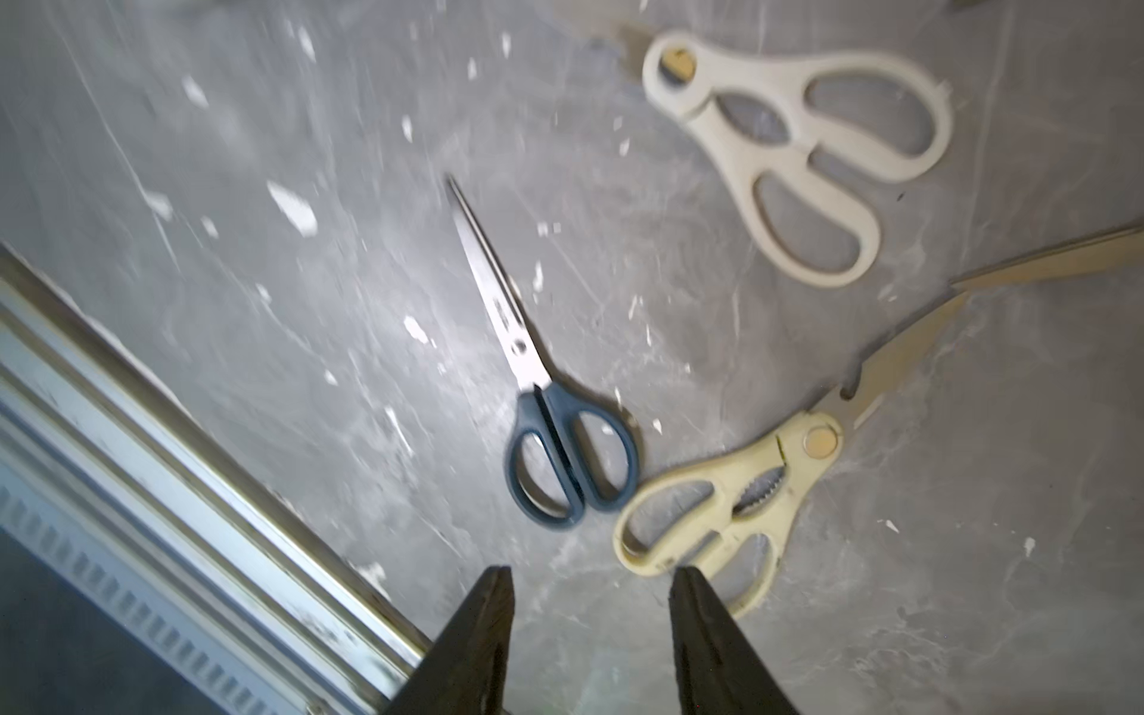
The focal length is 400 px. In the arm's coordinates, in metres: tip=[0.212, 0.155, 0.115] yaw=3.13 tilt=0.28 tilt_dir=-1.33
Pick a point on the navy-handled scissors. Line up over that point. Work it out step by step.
Navy-handled scissors: at (560, 446)
Going straight down, the gripper lands at: (601, 422)
Offset right in the image ≈ -0.022 m
Offset up in the image ≈ -0.013 m
Image right, in the arm's axes = (cos(yaw), sin(yaw)) = (cos(3.13), sin(3.13)) = (-1.000, 0.012)
Image up, in the arm's axes = (-sin(yaw), cos(yaw)) = (-0.012, -1.000)
Move = offset right × image right + offset up × image up = -0.022 × (-1.000, 0.012) + (-0.013) × (-0.012, -1.000) = (0.022, 0.013) m
Target = tip + move = (0.212, 0.155) + (0.022, 0.013) = (0.234, 0.168) m
Distance to move = √(0.022² + 0.013²) = 0.026 m
Already lined up (within 0.02 m)? 0.026 ≥ 0.02, so no
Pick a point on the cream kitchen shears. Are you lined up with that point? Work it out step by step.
Cream kitchen shears: at (730, 500)
Going straight down, the gripper lands at: (601, 422)
Offset right in the image ≈ 0.064 m
Offset up in the image ≈ -0.035 m
Image right, in the arm's axes = (cos(yaw), sin(yaw)) = (cos(3.13), sin(3.13)) = (-1.000, 0.012)
Image up, in the arm's axes = (-sin(yaw), cos(yaw)) = (-0.012, -1.000)
Move = offset right × image right + offset up × image up = 0.064 × (-1.000, 0.012) + (-0.035) × (-0.012, -1.000) = (-0.064, 0.036) m
Target = tip + move = (0.212, 0.155) + (-0.064, 0.036) = (0.148, 0.191) m
Distance to move = √((-0.064)² + 0.036²) = 0.073 m
Lined up (within 0.02 m)? 0.073 ≥ 0.02, so no
